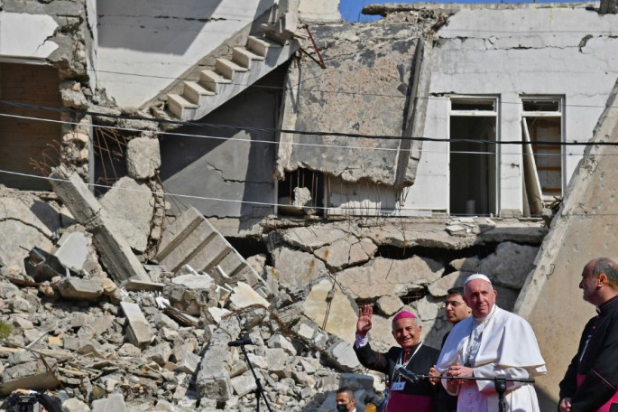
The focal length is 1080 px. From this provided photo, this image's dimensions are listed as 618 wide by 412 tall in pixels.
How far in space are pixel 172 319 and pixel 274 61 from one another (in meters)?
4.79

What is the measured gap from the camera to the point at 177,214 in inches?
654

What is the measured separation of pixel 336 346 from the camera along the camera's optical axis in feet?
43.2

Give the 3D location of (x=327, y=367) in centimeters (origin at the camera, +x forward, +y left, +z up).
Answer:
(1311, -22, -195)

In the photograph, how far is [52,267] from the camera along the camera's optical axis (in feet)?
46.5

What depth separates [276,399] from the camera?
1186 cm

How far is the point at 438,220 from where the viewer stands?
53.7 feet

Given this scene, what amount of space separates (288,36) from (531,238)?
4770 millimetres

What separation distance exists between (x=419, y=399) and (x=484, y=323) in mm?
1009

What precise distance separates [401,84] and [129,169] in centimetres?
432

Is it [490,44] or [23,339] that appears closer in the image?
[23,339]

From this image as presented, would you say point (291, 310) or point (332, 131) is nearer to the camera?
point (291, 310)

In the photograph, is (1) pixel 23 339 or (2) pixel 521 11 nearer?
(1) pixel 23 339

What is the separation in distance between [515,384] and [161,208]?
10.2 meters

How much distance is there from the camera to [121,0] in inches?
679

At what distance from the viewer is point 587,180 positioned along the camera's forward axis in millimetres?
13938

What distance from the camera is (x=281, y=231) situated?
16.2 m

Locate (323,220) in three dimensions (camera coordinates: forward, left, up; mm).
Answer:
(16297, -217, -224)

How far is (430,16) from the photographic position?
1712cm

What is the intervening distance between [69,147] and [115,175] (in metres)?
1.07

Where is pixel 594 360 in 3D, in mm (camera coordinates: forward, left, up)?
(6345, -1674, -906)
